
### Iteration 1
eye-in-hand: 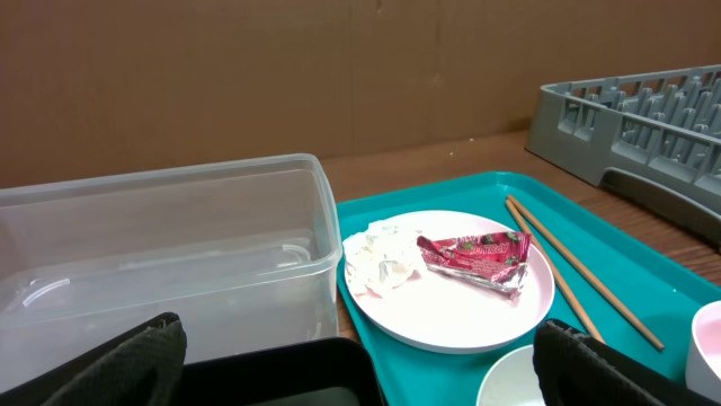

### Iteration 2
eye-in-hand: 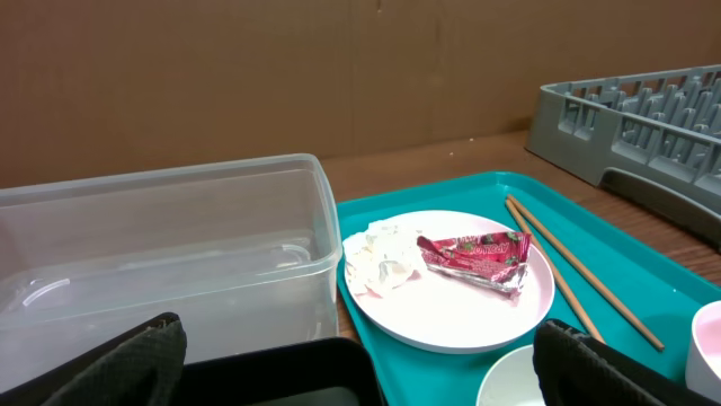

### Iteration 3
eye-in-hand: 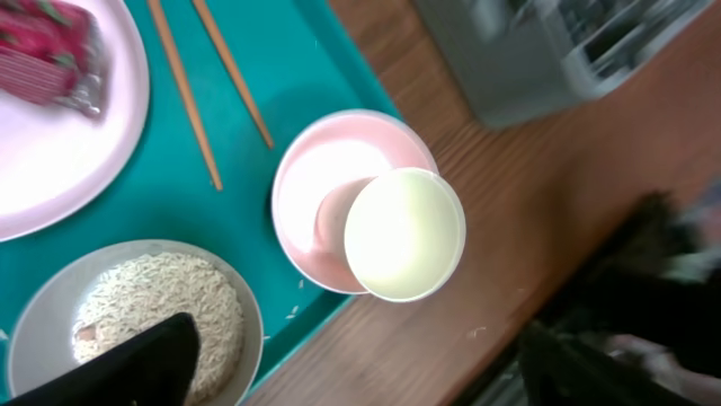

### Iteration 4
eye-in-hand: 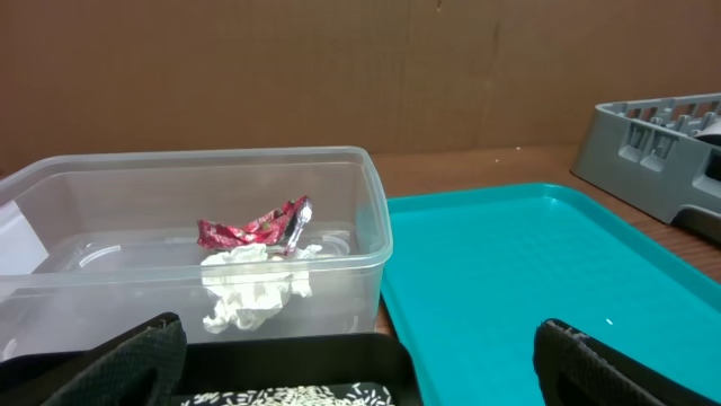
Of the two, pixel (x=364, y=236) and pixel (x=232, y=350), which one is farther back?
When pixel (x=364, y=236) and pixel (x=232, y=350) are compared by camera distance, the farther is pixel (x=364, y=236).
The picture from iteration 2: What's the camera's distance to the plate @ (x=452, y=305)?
The estimated depth of the plate @ (x=452, y=305) from the camera is 0.316m.
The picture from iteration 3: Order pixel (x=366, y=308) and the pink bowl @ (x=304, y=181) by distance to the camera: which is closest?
Comparing pixel (x=366, y=308) with the pink bowl @ (x=304, y=181), the nearer to the camera is the pink bowl @ (x=304, y=181).
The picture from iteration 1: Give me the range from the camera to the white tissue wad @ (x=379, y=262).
From where the picture was taken, the white tissue wad @ (x=379, y=262) is about 0.357m away.
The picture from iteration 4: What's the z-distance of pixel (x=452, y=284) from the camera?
Pixel (x=452, y=284) has a depth from the camera of 0.345m.
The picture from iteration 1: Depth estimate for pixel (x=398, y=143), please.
The range from the camera to pixel (x=398, y=143) is 0.644m.
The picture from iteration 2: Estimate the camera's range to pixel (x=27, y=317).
The camera depth at pixel (x=27, y=317) is 0.198m.
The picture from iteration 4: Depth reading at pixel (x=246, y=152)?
The camera depth at pixel (x=246, y=152) is 0.359m.
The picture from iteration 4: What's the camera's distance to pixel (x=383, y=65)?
The camera depth at pixel (x=383, y=65) is 0.550m.
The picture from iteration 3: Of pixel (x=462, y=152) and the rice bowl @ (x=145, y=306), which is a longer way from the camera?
For pixel (x=462, y=152) versus the rice bowl @ (x=145, y=306), the deeper object is pixel (x=462, y=152).
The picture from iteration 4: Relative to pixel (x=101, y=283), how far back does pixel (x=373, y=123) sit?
The depth of pixel (x=373, y=123) exceeds that of pixel (x=101, y=283) by 0.386m.
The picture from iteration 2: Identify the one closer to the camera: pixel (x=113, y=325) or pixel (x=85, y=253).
Looking at pixel (x=113, y=325) and pixel (x=85, y=253), the camera sits closer to pixel (x=113, y=325).
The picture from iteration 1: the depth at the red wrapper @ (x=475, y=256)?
The camera depth at the red wrapper @ (x=475, y=256) is 0.332m.
